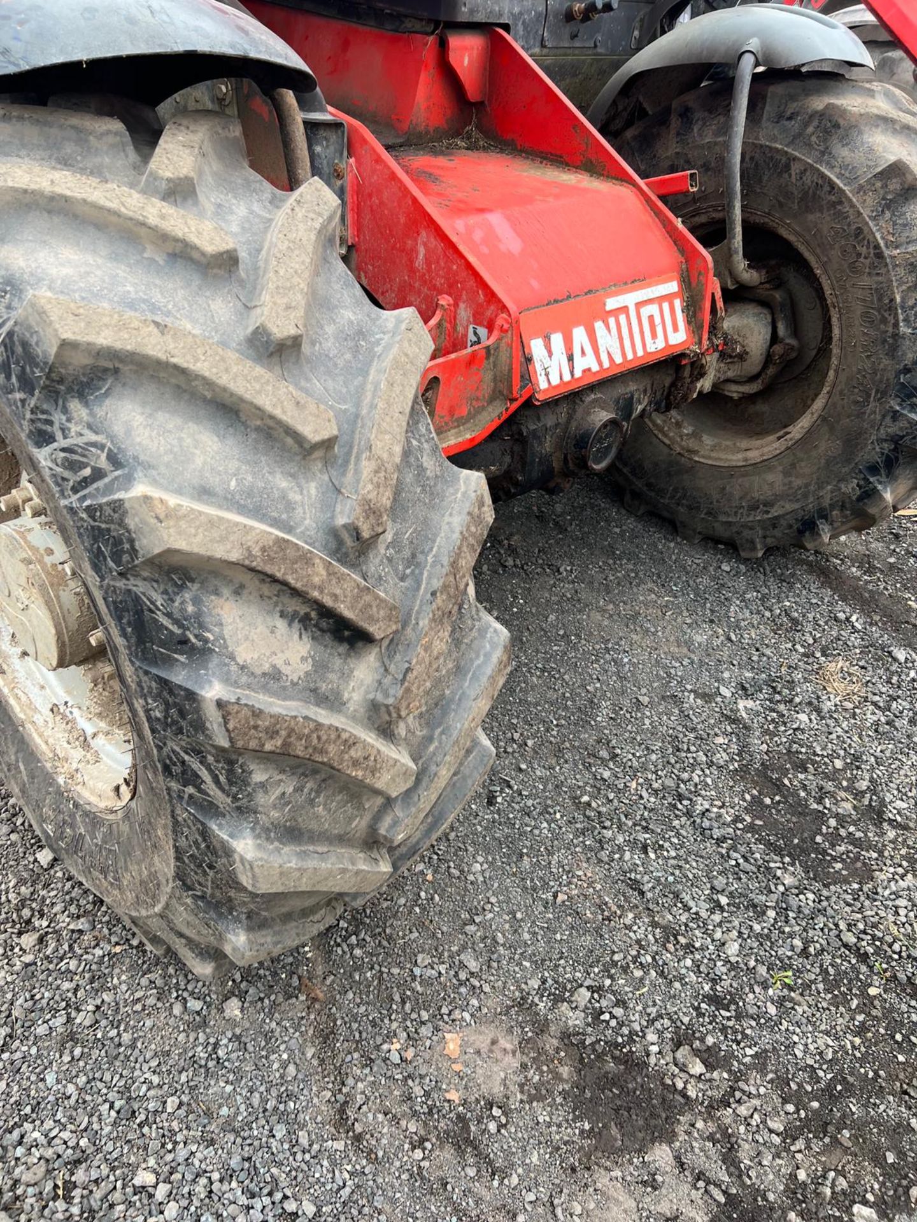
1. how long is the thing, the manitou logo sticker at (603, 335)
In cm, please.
34
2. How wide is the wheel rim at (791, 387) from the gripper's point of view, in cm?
63
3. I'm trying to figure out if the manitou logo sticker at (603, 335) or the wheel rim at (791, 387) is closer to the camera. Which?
manitou logo sticker
